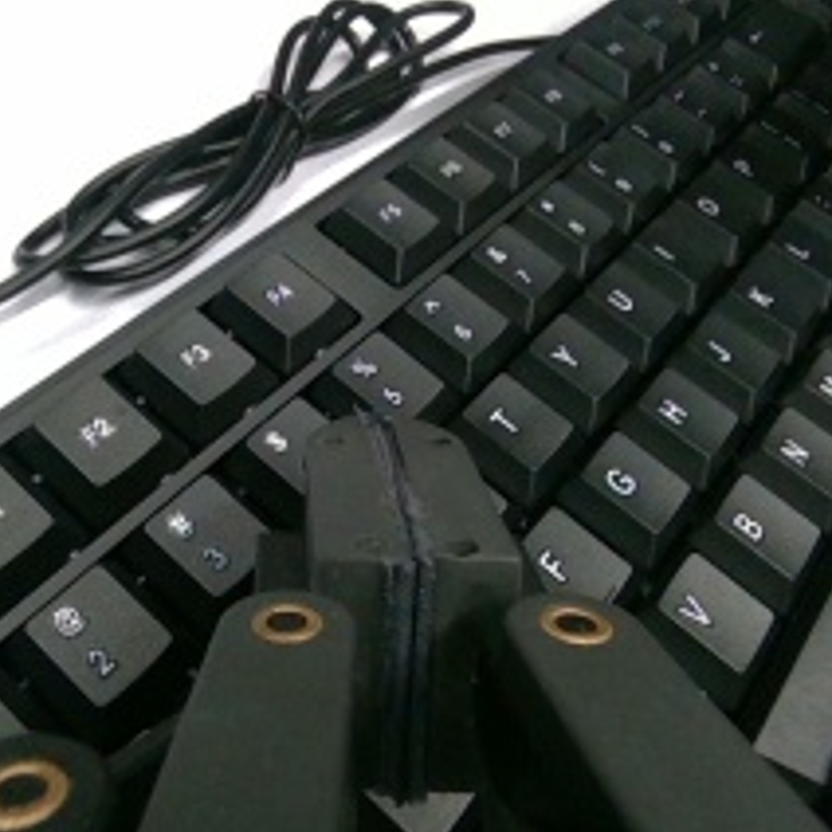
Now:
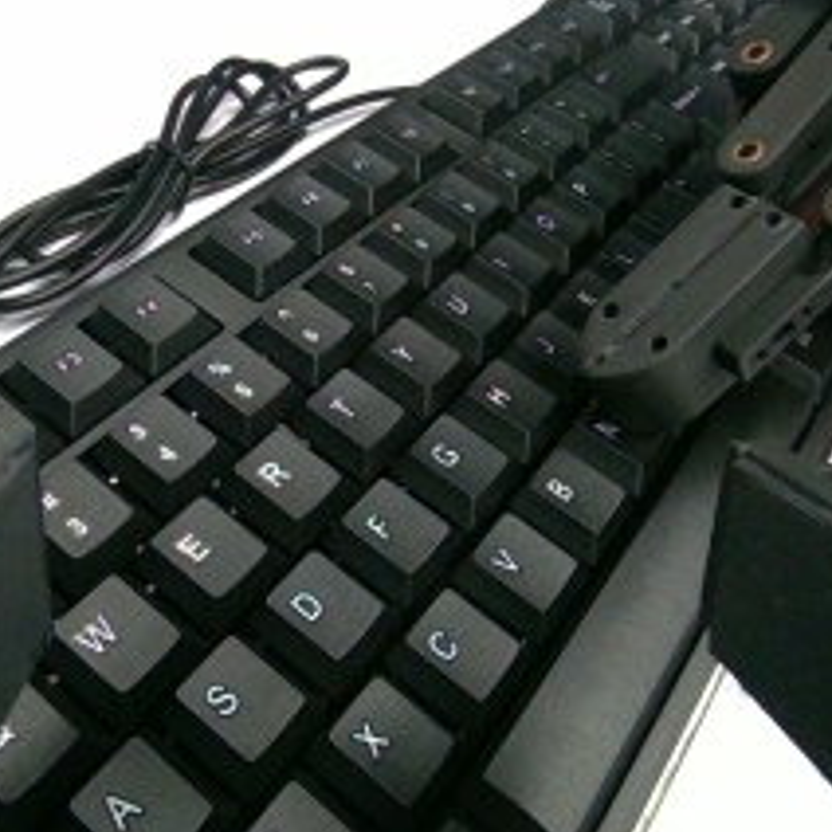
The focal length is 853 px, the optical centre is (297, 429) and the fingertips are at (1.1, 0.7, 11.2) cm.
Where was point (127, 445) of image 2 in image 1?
[263, 456]
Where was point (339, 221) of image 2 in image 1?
[484, 196]
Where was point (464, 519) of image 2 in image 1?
[644, 558]
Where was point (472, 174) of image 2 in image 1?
[624, 145]
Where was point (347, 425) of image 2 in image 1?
[509, 443]
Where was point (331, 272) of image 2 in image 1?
[479, 257]
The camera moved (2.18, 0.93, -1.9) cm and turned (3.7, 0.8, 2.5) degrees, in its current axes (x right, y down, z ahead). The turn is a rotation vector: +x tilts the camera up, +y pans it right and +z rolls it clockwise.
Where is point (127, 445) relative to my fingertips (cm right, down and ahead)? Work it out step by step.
Same point in image 1: (263, 456)
Lens distortion: small
With the camera's turn undone = (263, 456) rotated by (-3.7, -0.8, -2.5) degrees = (253, 513)
Shift in x = 253 − 127 = 126 px
Pixels from centre = 253 − 297 = -44 px
Depth = (focal length × move right − pixels from centre × move ahead) ÷ shift = (853 × 2.18 − (-44) × (-1.9)) ÷ 126 = (1859.54 − 83.6) ÷ 126 = 1775.94 ÷ 126 = 14.1 cm
Right of the camera = (x − centre x) × depth ÷ focal length = (127 − 297) × 14.1 ÷ 853 = -2.8 cm
Down from the camera = (y − centre y) × depth ÷ focal length = (445 − 429) × 14.1 ÷ 853 = 0.3 cm
From the fingertips = (right, down, depth) − fingertips = (-2.8, 0.3, 14.1) − (1.1, 0.7, 11.2) = (-3.9, -0.4, 2.9) cm
Between the fingers? no
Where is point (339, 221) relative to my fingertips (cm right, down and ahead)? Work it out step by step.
Same point in image 1: (484, 196)
Lens distortion: small
With the camera's turn undone = (484, 196) rotated by (-3.7, -0.8, -2.5) degrees = (460, 247)
Shift in x = 460 − 339 = 121 px
Pixels from centre = 460 − 297 = 163 px
Depth = (focal length × move right − pixels from centre × move ahead) ÷ shift = (853 × 2.18 − 163 × (-1.9)) ÷ 121 = (1859.54 − (-309.7)) ÷ 121 = 2169.24 ÷ 121 = 17.9 cm
Right of the camera = (x − centre x) × depth ÷ focal length = (339 − 297) × 17.9 ÷ 853 = 0.9 cm
Down from the camera = (y − centre y) × depth ÷ focal length = (221 − 429) × 17.9 ÷ 853 = -4.4 cm
From the fingertips = (right, down, depth) − fingertips = (0.9, -4.4, 17.9) − (1.1, 0.7, 11.2) = (-0.2, -5.1, 6.7) cm
Between the fingers? no
